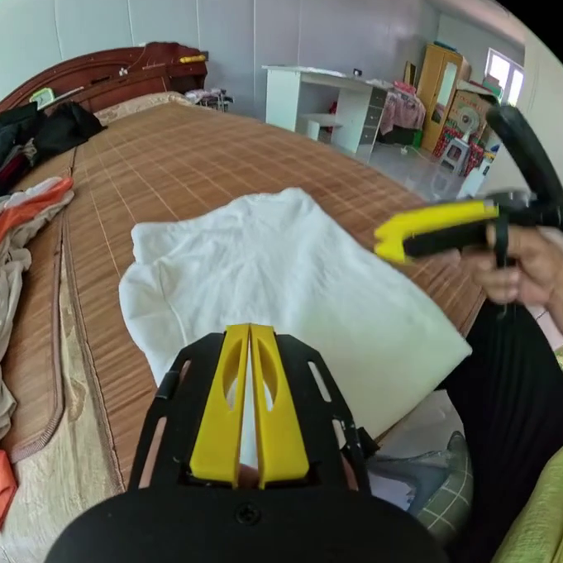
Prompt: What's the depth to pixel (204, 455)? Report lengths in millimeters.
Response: That's 52 mm.

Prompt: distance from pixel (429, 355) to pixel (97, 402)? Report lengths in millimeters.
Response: Estimated: 402 mm.

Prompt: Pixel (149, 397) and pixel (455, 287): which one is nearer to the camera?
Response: Pixel (149, 397).

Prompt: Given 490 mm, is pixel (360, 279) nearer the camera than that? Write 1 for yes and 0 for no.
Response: 1

